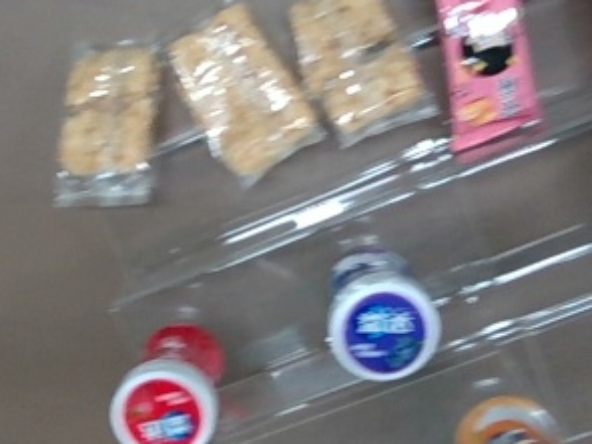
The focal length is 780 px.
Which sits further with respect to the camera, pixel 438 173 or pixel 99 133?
pixel 438 173

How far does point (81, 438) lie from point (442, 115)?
370 millimetres

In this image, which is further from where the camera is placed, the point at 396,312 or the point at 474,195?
the point at 474,195

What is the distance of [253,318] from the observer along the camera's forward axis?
578mm

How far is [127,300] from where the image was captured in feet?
1.884

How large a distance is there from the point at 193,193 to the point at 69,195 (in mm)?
91

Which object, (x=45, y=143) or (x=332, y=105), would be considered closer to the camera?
(x=332, y=105)

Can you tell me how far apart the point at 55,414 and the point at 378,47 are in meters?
0.370

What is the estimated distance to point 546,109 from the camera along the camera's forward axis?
54.7 centimetres

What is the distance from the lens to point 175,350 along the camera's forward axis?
0.447 m

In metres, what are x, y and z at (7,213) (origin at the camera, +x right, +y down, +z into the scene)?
(-0.217, -0.006, 0.567)

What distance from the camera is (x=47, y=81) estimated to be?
0.548 metres

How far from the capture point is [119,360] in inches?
23.12

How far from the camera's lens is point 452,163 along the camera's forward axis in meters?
0.543

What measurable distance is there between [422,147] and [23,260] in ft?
1.005

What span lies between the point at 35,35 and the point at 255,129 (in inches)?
7.00

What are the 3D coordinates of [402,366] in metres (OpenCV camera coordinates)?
(0.055, 0.076, 0.409)

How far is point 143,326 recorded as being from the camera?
22.91 inches

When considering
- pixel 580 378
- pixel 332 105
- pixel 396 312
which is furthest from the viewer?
pixel 580 378

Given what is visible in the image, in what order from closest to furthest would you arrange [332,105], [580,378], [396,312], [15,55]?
[396,312] → [332,105] → [15,55] → [580,378]

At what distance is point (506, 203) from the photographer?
56.0cm

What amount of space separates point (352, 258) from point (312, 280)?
0.227 ft

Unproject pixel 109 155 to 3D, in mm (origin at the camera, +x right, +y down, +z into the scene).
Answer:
(-125, -44, 510)
